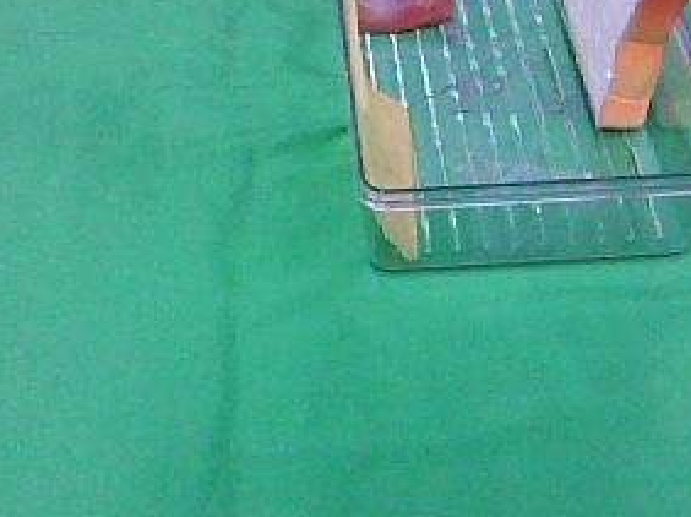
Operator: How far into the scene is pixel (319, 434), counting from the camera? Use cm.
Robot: 40.5 centimeters
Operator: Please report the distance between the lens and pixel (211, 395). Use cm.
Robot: 41.3 centimeters
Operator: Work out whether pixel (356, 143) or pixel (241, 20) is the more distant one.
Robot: Pixel (241, 20)
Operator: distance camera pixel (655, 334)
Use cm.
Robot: 43.2 centimeters
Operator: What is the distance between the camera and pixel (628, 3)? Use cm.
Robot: 44.7 centimeters
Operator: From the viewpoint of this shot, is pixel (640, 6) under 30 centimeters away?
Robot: No
